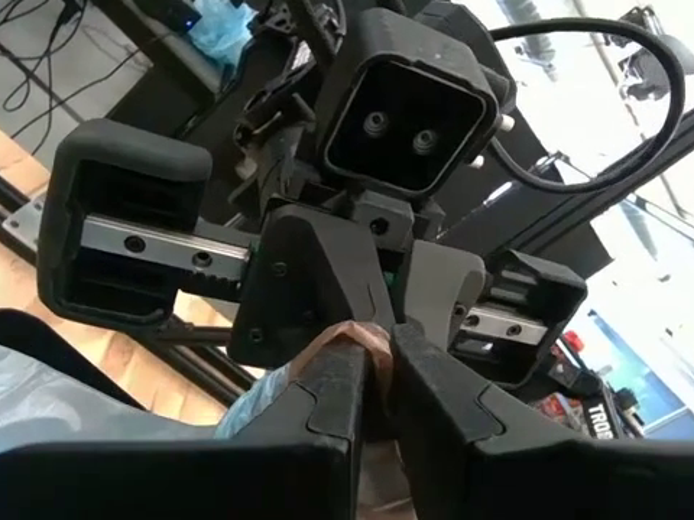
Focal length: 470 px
From the camera's viewpoint, is pixel (360, 262) closer in than the brown paper scrap located at (376, 344)? no
Is distance camera to pixel (182, 239) smaller than 63 mm? no
camera to pixel (174, 402) distance pls
Answer in millimetres. 544 mm
Check: pixel (317, 379) nearer than 140 mm to camera? yes
What's the distance to pixel (282, 315) from the camera position? Answer in millimetres. 143 mm
Work out whether pixel (156, 195) or pixel (443, 380) is the more distant one. pixel (156, 195)
Now find how far pixel (156, 195) is from pixel (443, 380). Answer in millimetres. 104 mm
